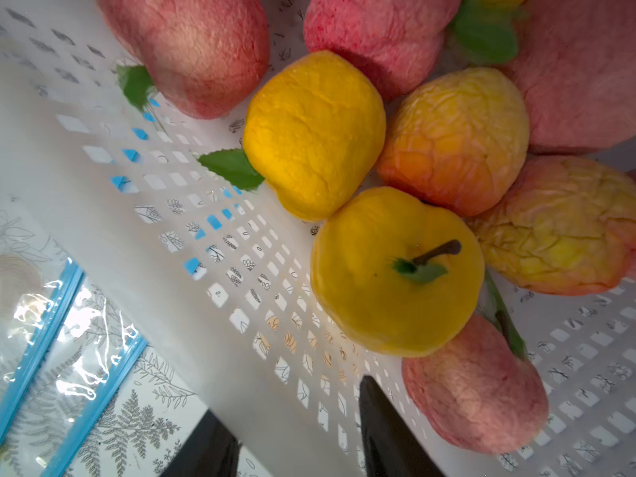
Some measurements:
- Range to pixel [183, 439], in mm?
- 180 millimeters
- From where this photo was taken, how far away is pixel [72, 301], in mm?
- 163 millimeters
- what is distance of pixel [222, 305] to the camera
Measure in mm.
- 71 millimeters
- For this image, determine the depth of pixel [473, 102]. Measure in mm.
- 103 millimeters
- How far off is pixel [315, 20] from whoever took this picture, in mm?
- 93 millimeters
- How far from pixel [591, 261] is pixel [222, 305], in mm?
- 121 millimeters
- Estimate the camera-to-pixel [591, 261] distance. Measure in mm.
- 98 millimeters
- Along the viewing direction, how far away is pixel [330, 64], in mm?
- 85 millimeters
